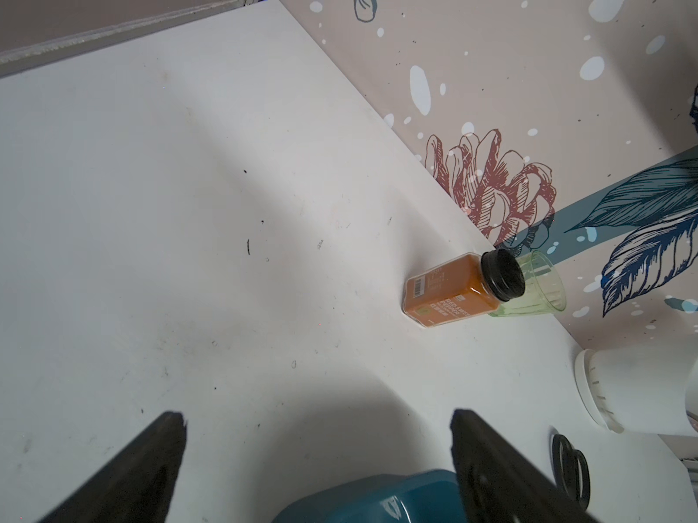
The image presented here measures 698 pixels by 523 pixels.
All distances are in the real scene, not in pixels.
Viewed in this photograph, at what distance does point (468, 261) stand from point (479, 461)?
0.719 ft

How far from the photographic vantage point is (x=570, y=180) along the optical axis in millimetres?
474

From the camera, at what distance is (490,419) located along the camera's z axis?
1.171 ft

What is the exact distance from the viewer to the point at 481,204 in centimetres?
53.2

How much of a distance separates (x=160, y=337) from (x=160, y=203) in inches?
3.73

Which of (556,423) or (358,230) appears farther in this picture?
(556,423)

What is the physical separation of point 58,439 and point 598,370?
2.145ft

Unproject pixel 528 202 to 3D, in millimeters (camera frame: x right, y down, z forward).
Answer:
(288, -92, 510)

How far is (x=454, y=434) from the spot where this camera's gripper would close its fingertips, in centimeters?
4.4

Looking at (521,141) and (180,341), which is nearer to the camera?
(180,341)

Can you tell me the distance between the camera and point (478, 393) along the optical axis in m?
0.362

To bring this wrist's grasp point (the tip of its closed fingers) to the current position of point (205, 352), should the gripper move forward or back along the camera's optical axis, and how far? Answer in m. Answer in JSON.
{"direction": "forward", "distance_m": 0.100}

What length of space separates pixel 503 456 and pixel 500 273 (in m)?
0.210

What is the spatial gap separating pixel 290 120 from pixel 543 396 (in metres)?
0.486

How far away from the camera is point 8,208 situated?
15.4 cm

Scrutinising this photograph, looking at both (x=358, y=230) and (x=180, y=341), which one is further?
(x=358, y=230)

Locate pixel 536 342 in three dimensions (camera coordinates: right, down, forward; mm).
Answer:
(288, 118, 492)

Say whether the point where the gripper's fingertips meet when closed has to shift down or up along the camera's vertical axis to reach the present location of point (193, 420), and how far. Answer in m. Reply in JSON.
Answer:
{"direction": "down", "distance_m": 0.046}

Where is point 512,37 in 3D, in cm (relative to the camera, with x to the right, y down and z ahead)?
(20.4, -26.6, 38.9)

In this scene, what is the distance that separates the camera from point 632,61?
372 mm

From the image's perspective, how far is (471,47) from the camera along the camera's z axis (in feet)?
1.329

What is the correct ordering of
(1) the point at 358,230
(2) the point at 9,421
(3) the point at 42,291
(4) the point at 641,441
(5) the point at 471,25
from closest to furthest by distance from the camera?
1. (2) the point at 9,421
2. (3) the point at 42,291
3. (1) the point at 358,230
4. (5) the point at 471,25
5. (4) the point at 641,441

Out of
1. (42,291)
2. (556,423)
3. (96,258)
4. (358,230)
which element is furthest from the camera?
(556,423)

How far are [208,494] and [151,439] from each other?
13.5 centimetres

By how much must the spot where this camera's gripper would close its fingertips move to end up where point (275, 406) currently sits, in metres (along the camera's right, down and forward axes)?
(-0.045, 0.051, 0.118)

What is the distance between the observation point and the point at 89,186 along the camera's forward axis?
7.25 inches

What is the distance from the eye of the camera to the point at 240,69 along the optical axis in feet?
1.013
